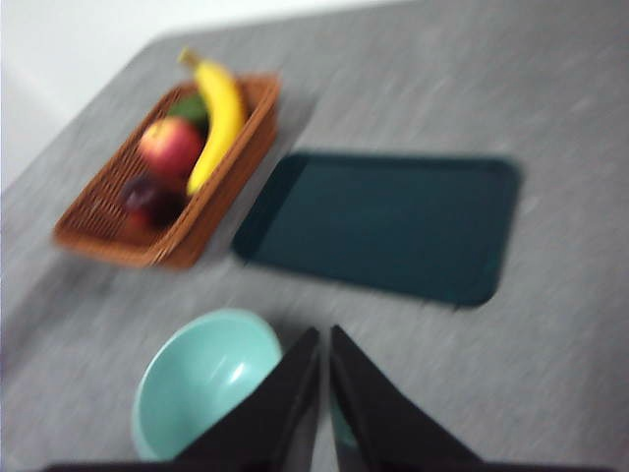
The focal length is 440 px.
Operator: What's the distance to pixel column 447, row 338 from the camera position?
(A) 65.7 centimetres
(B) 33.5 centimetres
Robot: B
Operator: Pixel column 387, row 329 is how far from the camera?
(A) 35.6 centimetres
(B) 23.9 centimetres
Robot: A
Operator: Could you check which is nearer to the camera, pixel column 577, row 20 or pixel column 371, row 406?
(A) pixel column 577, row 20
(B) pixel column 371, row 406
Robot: B
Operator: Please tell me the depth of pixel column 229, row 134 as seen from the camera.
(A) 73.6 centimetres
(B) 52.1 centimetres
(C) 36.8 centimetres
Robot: B
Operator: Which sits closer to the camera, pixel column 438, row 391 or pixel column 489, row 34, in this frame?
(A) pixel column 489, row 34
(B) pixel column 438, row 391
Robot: B
